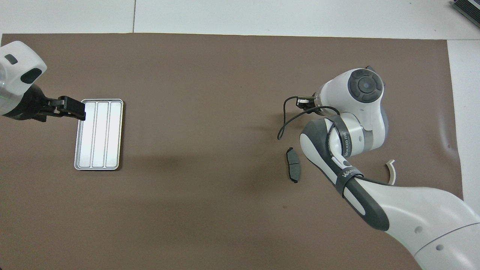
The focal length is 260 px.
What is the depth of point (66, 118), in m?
0.883
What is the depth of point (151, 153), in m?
0.867
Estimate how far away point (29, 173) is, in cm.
85.2
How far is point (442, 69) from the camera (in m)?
0.924
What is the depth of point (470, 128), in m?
0.893
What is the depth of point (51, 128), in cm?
88.0
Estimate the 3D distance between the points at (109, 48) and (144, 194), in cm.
53.5
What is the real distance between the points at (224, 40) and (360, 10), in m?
0.521
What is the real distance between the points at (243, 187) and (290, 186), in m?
0.157
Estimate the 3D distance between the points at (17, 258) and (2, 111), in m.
0.660
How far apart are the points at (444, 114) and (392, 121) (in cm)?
18.4
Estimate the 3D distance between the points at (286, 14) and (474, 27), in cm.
68.8
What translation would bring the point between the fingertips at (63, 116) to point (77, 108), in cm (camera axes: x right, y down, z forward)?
7.7, -1.2, -7.0
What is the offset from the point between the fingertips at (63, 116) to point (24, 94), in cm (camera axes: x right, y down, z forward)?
3.9, -2.8, -15.6
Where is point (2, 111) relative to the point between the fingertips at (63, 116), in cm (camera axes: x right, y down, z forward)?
2.3, 0.4, -18.0
